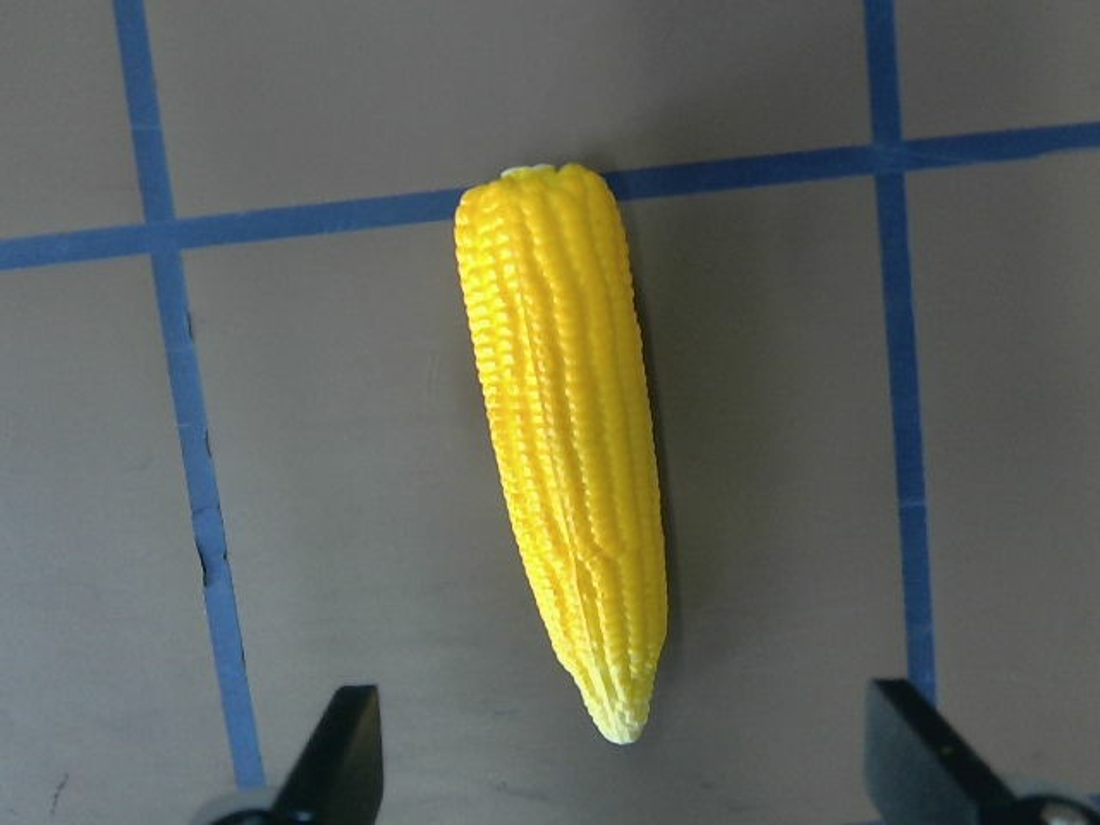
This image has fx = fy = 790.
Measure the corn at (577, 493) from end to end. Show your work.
Physical size ≈ 18.0 cm
Opposite edges: (530, 168), (613, 741)
Size in pixels = √((613 − 530)² + (741 − 168)²) = 579 px
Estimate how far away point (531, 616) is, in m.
0.277
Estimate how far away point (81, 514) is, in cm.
26.8
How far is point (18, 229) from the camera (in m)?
0.256
